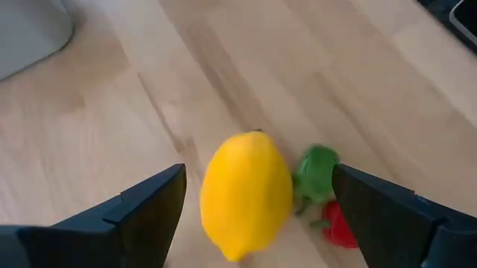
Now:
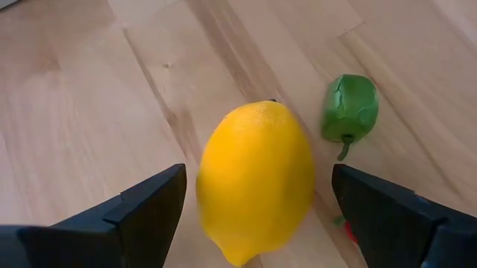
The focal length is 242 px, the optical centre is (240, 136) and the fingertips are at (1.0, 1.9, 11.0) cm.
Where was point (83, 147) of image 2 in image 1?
[107, 171]
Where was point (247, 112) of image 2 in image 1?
[238, 140]
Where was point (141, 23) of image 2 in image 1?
[153, 68]
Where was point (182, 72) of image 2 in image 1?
[187, 108]
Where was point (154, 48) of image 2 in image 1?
[163, 88]
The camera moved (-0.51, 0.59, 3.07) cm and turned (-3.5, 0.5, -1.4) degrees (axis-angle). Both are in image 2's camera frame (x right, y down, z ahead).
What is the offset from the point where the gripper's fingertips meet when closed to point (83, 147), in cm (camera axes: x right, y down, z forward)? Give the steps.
In image 1: (107, 171)
Lens distortion: small
With the camera's turn undone = (107, 171) rotated by (3.5, -0.5, 1.4) degrees = (104, 153)
Disparity in x = 104 − 83 = 21 px
Pixels from centre = 104 − 240 = -136 px
Depth = (focal length × move right − pixels from centre × move ahead) ÷ disparity = (242 × (-0.51) − (-136) × 3.07) ÷ 21 = (-123.42 − (-417.52)) ÷ 21 = 294.1 ÷ 21 = 14.0 cm
Right of the camera = (x − centre x) × depth ÷ focal length = (83 − 240) × 14.0 ÷ 242 = -9.1 cm
Down from the camera = (y − centre y) × depth ÷ focal length = (147 − 136) × 14.0 ÷ 242 = 0.6 cm
From the fingertips = (right, down, depth) − fingertips = (-9.1, 0.6, 14.0) − (1.0, 1.9, 11.0) = (-10.1, -1.3, 3.0) cm
Is that point where the fingertips would close? no
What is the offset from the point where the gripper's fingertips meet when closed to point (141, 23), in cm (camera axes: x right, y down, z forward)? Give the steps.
In image 1: (153, 68)
Lens distortion: small
With the camera's turn undone = (153, 68) rotated by (3.5, -0.5, 1.4) degrees = (151, 49)
Disparity in y = 49 − 23 = 26 px
Pixels from centre = 49 − 136 = -87 px
Depth = (focal length × move down − pixels from centre × move ahead) ÷ disparity = (242 × 0.59 − (-87) × 3.07) ÷ 26 = (142.78 − (-267.09)) ÷ 26 = 409.87 ÷ 26 = 15.8 cm
Right of the camera = (x − centre x) × depth ÷ focal length = (141 − 240) × 15.8 ÷ 242 = -6.5 cm
Down from the camera = (y − centre y) × depth ÷ focal length = (23 − 136) × 15.8 ÷ 242 = -7.4 cm
From the fingertips = (right, down, depth) − fingertips = (-6.5, -7.4, 15.8) − (1.0, 1.9, 11.0) = (-7.5, -9.3, 4.8) cm
Is that point where the fingertips would close? no
